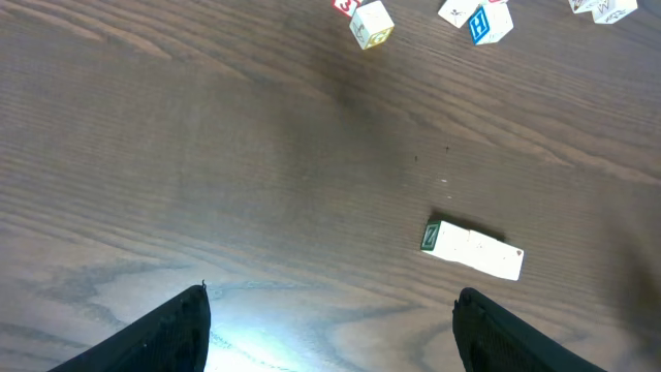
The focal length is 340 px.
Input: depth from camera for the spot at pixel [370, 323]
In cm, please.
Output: It's 31.3 cm away.
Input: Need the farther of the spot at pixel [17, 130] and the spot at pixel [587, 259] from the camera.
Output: It would be the spot at pixel [587, 259].
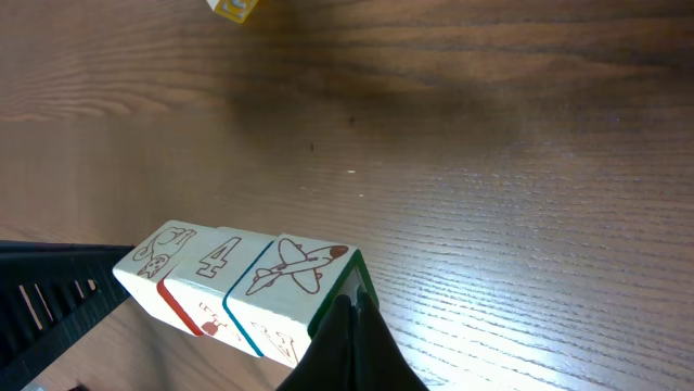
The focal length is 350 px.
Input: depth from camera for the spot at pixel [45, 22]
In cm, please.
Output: It's 49.3 cm away.
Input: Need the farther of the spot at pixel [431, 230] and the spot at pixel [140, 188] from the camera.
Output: It would be the spot at pixel [140, 188].
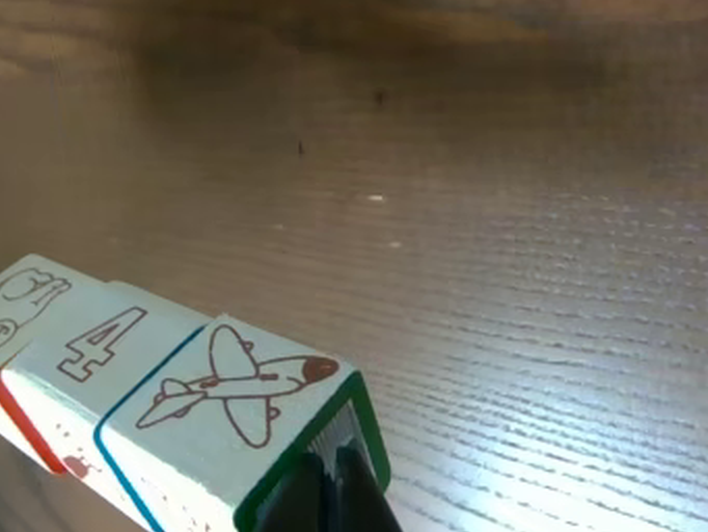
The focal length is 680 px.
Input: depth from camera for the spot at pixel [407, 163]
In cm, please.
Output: It's 23.1 cm away.
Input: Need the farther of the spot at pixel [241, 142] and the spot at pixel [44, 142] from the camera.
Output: It would be the spot at pixel [44, 142].
